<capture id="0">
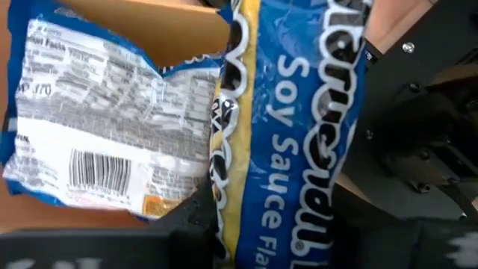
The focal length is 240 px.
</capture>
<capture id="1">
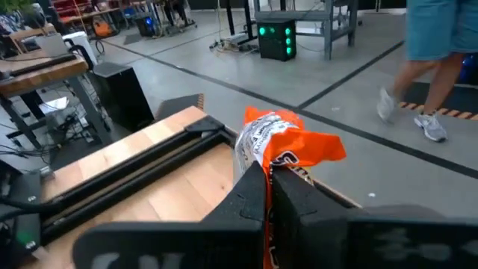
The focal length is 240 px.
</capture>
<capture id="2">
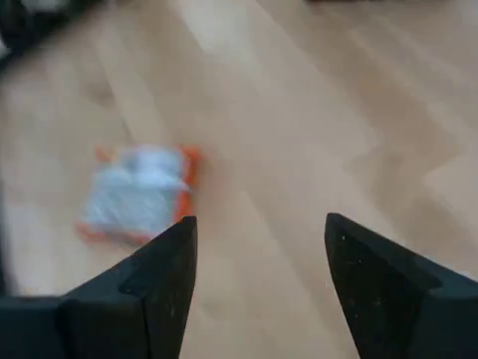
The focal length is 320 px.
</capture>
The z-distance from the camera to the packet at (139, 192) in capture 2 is 33 cm.
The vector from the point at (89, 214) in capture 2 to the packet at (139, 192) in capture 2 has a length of 8 cm.
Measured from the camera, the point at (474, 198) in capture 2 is 27 cm away.
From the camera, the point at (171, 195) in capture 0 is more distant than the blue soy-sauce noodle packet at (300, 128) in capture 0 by 7 cm.
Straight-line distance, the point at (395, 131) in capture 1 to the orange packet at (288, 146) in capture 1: 186 cm.
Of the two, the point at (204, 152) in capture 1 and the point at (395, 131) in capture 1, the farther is the point at (395, 131) in capture 1.
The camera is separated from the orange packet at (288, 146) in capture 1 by 10 cm.
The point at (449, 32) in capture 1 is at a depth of 128 cm.
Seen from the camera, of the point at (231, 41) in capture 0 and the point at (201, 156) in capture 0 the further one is the point at (201, 156) in capture 0.
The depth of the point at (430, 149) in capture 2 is 30 cm.
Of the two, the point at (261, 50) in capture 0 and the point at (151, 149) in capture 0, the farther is the point at (151, 149) in capture 0.
